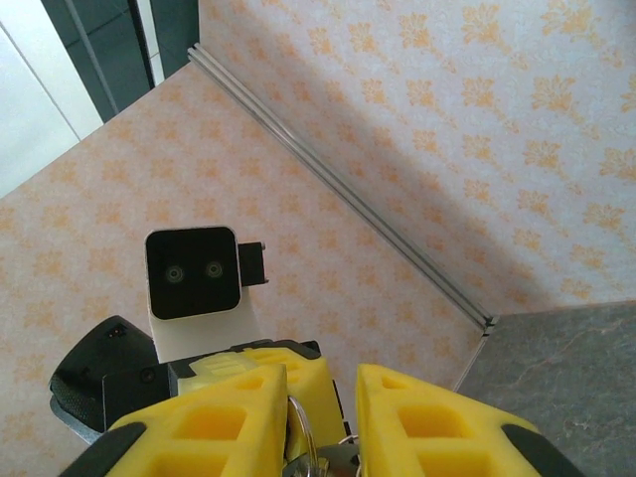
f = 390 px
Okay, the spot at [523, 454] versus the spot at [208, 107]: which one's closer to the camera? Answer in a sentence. That's the spot at [523, 454].
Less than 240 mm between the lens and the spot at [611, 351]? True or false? false
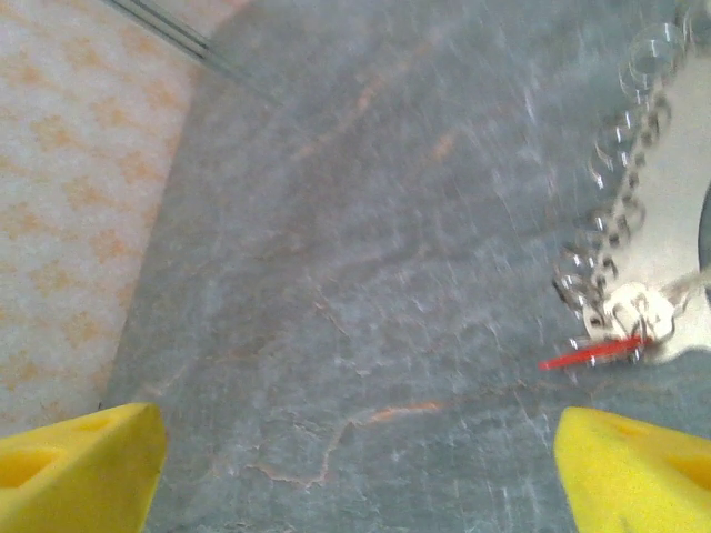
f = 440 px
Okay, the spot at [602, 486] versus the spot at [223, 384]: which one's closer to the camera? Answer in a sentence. That's the spot at [602, 486].
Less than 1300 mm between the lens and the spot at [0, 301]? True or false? true
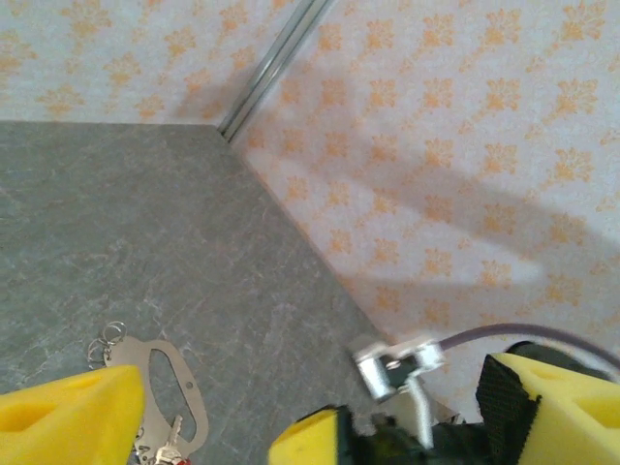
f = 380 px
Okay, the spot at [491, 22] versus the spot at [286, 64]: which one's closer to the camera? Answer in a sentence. That's the spot at [491, 22].
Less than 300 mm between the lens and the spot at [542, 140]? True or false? false
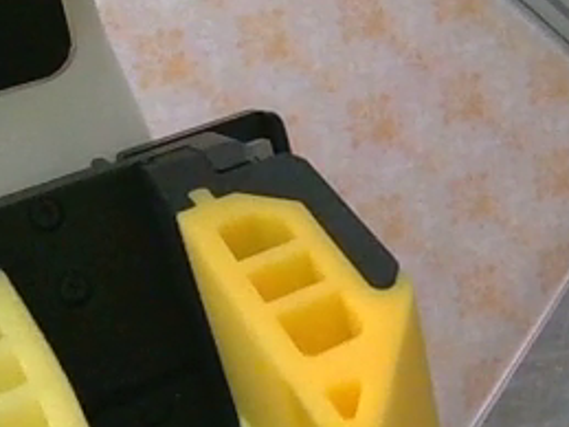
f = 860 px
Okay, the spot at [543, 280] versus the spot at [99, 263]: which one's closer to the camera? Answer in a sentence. That's the spot at [99, 263].
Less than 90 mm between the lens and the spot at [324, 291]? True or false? false
